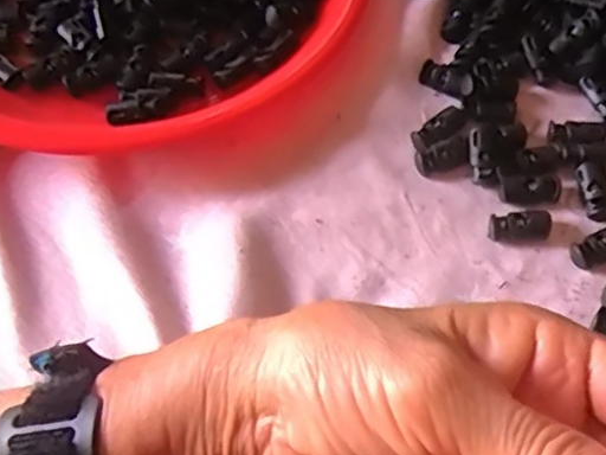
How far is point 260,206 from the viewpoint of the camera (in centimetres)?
34.7

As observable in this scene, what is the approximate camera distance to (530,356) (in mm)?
203

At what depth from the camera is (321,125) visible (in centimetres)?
37.1

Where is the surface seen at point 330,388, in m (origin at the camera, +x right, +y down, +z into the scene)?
(0.008, 0.043, 0.198)

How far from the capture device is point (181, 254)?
0.34 metres

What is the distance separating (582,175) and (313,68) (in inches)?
5.55

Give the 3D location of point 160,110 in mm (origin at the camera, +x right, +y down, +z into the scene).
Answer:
(-67, -56, 358)

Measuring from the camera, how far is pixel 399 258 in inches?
13.03

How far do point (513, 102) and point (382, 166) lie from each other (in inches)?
2.90

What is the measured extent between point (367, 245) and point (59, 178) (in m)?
0.15

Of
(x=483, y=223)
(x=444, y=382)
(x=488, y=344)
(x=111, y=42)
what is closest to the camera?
(x=444, y=382)

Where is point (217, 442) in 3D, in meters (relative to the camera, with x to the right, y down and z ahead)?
(-0.026, 0.066, 0.227)

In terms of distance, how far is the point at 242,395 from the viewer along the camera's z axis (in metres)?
0.22

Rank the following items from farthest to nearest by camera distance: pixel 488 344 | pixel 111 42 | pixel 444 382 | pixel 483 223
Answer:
pixel 111 42, pixel 483 223, pixel 488 344, pixel 444 382

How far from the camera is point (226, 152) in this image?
0.36 metres

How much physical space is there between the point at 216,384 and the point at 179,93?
0.617ft

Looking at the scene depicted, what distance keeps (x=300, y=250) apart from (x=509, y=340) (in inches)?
5.78

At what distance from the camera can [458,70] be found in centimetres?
36.8

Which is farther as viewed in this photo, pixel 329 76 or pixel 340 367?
pixel 329 76

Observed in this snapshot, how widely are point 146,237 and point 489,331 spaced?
0.19 meters

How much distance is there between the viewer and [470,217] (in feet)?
1.11

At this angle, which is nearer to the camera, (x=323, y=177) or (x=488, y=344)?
(x=488, y=344)

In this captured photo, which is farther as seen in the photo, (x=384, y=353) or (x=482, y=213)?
(x=482, y=213)
